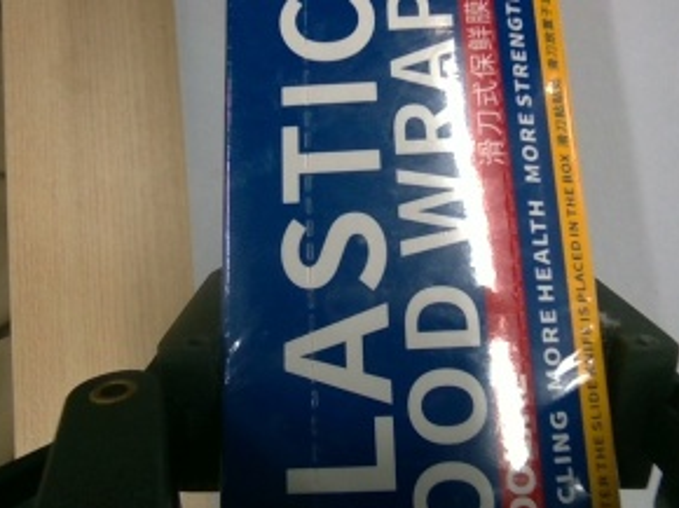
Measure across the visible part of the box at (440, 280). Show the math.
True span ≈ 4.4 cm
Edge pixels: (225, 280), (593, 280)
Span in pixels = 593 - 225 = 368 px
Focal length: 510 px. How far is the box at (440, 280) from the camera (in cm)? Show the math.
Depth = focal length * true span / span in pixels = 510 * 4.4 / 368 = 6.1 cm
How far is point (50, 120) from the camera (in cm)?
18.6
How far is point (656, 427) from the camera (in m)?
0.07
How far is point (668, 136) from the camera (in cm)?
15.7
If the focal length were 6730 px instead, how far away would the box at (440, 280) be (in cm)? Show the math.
Depth = focal length * true span / span in pixels = 6730 * 4.4 / 368 = 80.5 cm
